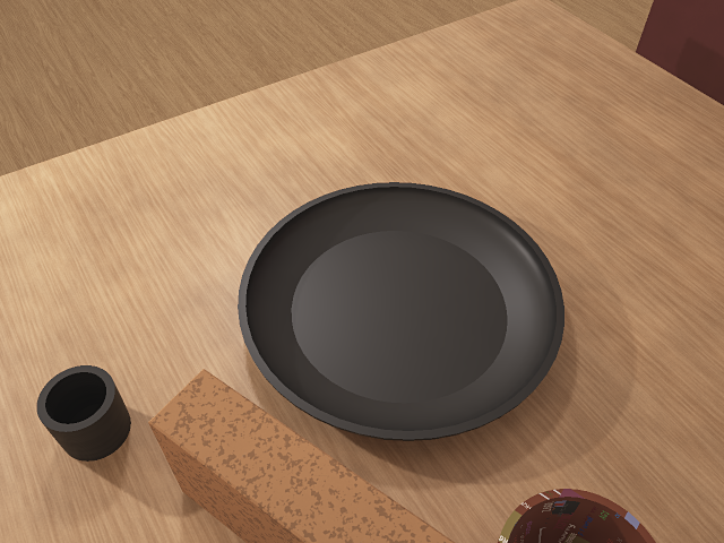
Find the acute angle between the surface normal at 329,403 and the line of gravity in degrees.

approx. 26 deg

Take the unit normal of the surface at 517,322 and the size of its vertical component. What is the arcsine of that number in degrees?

approx. 71 deg

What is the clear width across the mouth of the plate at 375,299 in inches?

approx. 6in

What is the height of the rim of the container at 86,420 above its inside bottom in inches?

approx. 1in

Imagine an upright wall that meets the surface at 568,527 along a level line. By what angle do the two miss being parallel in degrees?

approx. 7 deg

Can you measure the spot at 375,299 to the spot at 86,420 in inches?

approx. 6in

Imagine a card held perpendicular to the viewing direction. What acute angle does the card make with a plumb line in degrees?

approx. 49 deg

